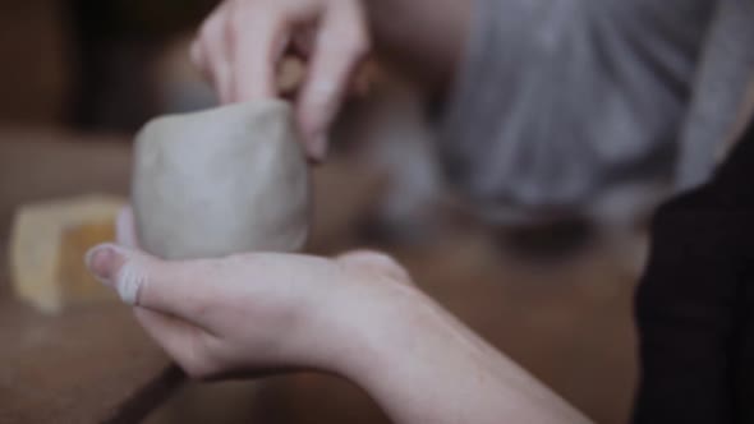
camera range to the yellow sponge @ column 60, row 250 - 25.1 in
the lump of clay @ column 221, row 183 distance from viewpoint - 21.5 in
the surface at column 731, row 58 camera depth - 24.1 in
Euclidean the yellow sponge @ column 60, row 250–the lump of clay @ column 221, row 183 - 5.6 in
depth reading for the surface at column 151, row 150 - 21.9 in
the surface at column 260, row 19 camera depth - 22.8 in
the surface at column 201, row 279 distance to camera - 20.0 in
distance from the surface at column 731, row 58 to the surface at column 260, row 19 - 9.9 in
